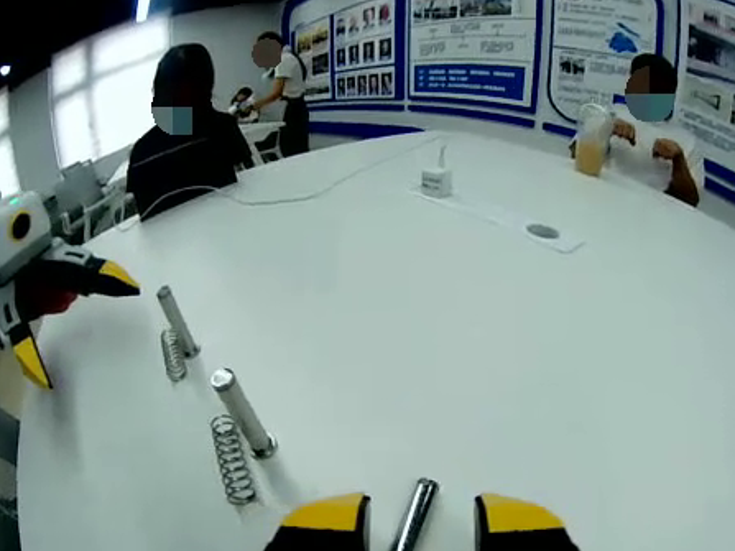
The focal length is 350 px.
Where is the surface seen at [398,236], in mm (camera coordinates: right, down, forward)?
(33, -43, 377)

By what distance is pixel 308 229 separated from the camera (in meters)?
0.413

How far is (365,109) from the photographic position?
314.8 cm

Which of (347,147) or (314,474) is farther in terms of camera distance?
(347,147)

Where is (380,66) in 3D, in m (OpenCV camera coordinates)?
(0.038, -1.915, 2.758)

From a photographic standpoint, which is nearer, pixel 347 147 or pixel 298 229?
pixel 298 229

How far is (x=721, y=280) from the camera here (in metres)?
0.275

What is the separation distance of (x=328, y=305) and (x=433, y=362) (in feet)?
0.338

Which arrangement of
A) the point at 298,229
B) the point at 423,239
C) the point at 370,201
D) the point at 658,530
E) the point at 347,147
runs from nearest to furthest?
the point at 658,530 < the point at 423,239 < the point at 298,229 < the point at 370,201 < the point at 347,147

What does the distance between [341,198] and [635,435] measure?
1.503 ft

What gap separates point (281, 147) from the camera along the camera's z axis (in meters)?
2.235

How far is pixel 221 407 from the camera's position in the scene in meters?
0.195

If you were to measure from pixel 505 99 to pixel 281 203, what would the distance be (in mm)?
2077

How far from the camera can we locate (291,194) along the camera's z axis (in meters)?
0.549

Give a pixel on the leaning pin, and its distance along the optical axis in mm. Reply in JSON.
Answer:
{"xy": [403, 535], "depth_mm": 115}

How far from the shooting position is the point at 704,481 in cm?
9.8

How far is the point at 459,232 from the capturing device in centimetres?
37.4

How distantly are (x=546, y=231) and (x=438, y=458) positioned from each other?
1.061ft
